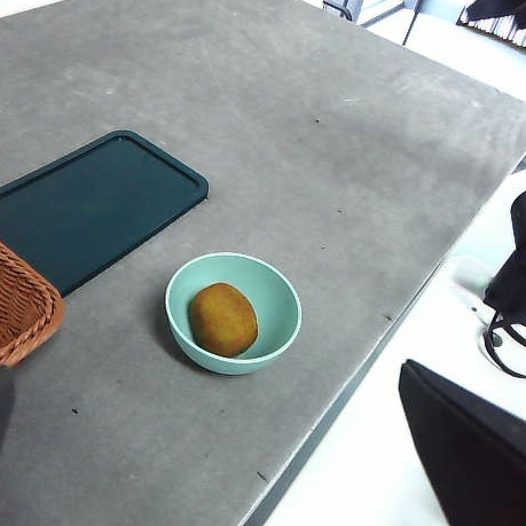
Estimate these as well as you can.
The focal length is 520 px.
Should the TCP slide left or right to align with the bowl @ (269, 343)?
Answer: right
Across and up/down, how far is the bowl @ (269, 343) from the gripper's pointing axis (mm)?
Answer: 53 millimetres right / 169 millimetres down
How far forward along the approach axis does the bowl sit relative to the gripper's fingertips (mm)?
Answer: 304 millimetres
